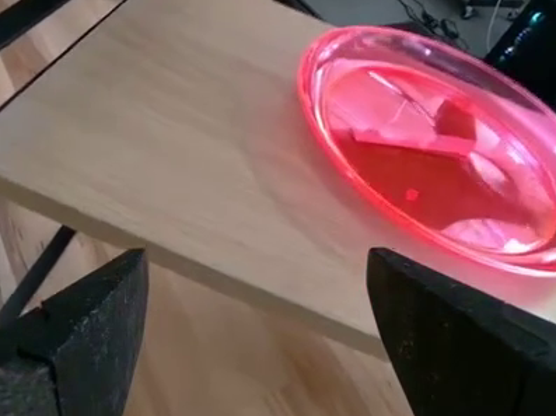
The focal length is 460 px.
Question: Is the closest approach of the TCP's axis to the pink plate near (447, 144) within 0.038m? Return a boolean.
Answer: false

